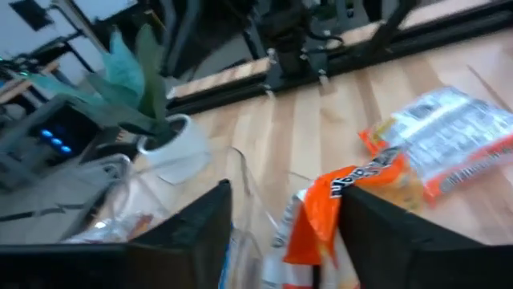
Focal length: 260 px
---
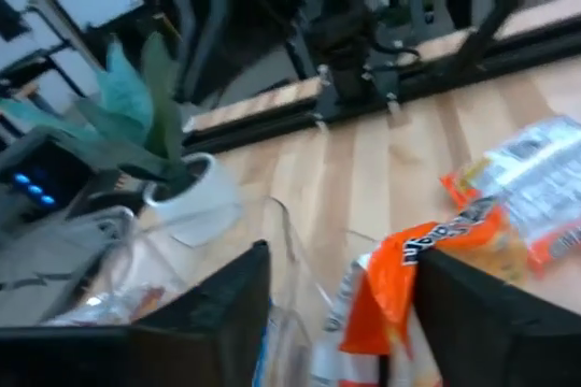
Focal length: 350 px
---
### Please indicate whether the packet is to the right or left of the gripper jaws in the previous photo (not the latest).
Right

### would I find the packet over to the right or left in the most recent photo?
Right

